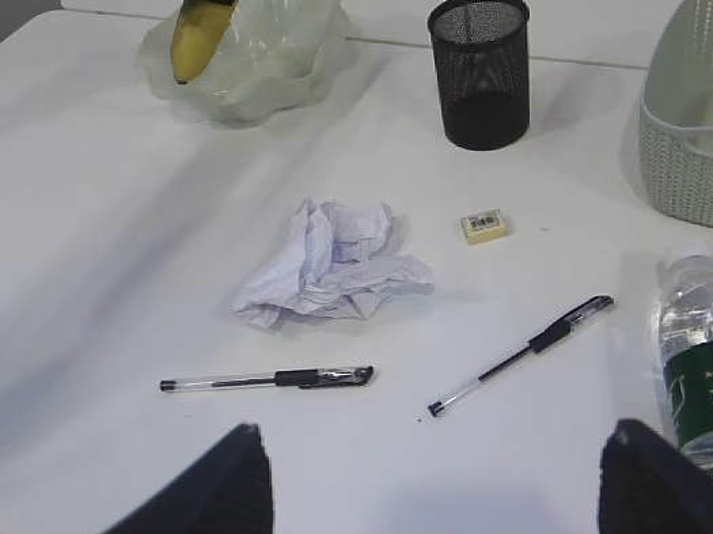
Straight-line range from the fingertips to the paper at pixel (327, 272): thirty-five centimetres.
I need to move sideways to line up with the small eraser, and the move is five centimetres to the right.
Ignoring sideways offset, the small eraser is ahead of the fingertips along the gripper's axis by forty centimetres.
